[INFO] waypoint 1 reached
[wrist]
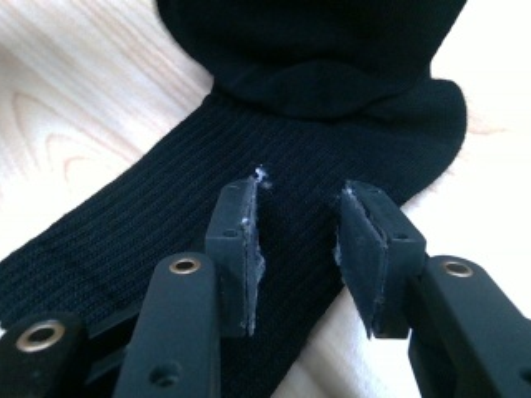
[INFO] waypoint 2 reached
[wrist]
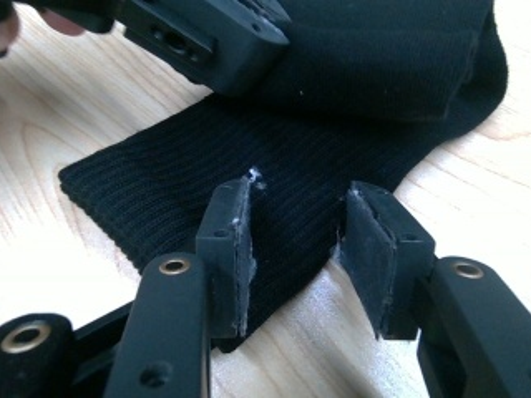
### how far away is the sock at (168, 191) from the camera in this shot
10.6 cm

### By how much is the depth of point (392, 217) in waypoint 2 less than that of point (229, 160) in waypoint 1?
4.3 cm

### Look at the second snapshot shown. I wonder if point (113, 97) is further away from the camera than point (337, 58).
yes

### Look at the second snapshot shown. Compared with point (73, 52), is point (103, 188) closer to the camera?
yes

